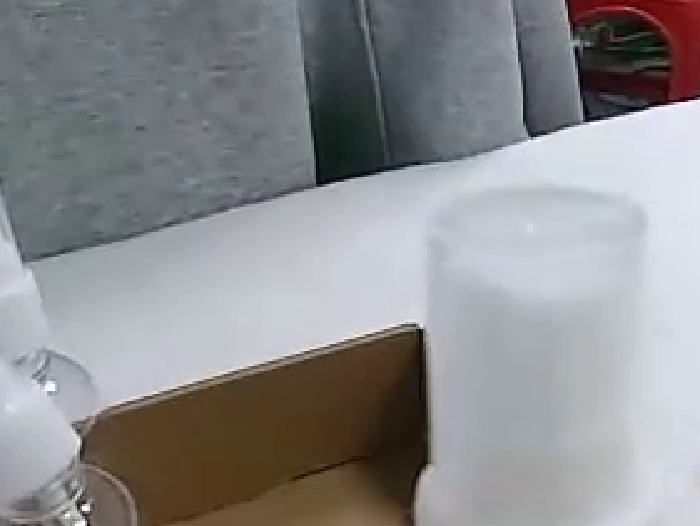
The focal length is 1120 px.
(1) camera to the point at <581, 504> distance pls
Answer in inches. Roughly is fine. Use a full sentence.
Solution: Looking through the camera, the point at <581, 504> is about 4 inches away.
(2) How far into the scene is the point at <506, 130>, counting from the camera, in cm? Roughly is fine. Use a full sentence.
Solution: The estimated depth of the point at <506, 130> from the camera is 61 centimetres.
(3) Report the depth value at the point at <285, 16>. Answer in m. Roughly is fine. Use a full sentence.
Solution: The range from the camera to the point at <285, 16> is 0.53 metres.
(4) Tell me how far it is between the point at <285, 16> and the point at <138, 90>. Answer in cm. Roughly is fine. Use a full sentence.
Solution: The straight-line distance between the point at <285, 16> and the point at <138, 90> is 7 centimetres.
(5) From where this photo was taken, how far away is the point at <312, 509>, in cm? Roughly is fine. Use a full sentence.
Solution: In camera coordinates, the point at <312, 509> has a depth of 40 centimetres.
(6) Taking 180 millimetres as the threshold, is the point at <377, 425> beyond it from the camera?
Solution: yes
